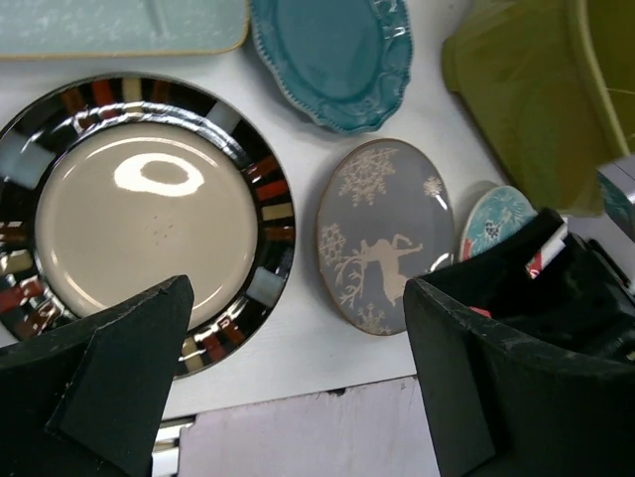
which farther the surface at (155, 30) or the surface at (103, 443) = The surface at (155, 30)
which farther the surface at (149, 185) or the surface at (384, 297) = The surface at (384, 297)
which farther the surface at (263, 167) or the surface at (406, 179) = The surface at (406, 179)
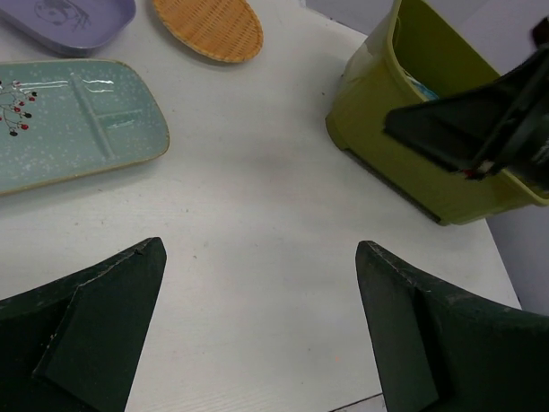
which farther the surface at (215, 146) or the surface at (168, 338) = The surface at (215, 146)
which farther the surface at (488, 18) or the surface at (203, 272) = The surface at (488, 18)
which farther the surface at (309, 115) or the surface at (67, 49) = The surface at (309, 115)
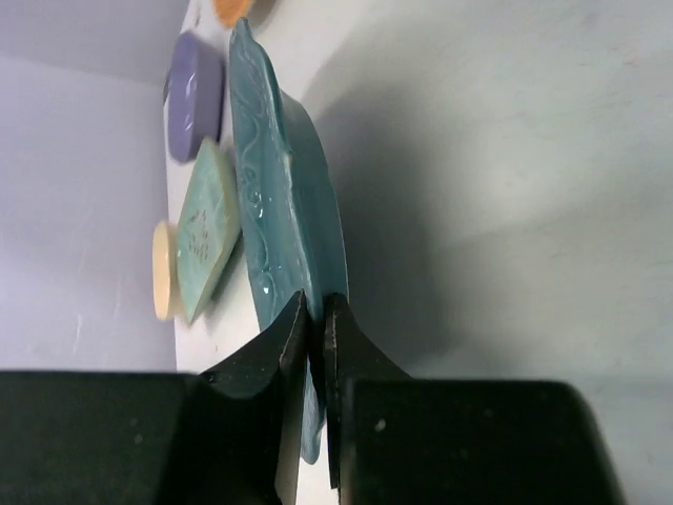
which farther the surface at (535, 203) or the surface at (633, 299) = The surface at (535, 203)
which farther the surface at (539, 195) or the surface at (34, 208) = The surface at (34, 208)
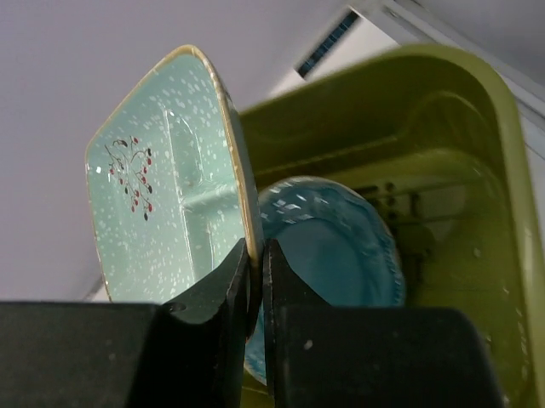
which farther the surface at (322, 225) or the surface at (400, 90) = The surface at (322, 225)
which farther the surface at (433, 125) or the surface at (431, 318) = The surface at (433, 125)
